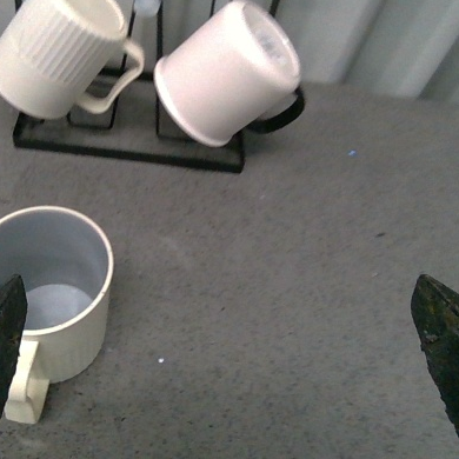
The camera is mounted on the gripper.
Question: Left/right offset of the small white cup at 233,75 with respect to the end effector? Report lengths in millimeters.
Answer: The lateral shift required before the jaws line up with the small white cup at 233,75 is 37 millimeters to the right.

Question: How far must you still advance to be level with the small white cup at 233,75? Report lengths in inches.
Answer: The forward offset of the small white cup at 233,75 from the gripper's fingertips along the gripper's axis is 10.6 inches.

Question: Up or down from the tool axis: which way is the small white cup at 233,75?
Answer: In the gripper's frame, the vertical direction toward the small white cup at 233,75 is down.

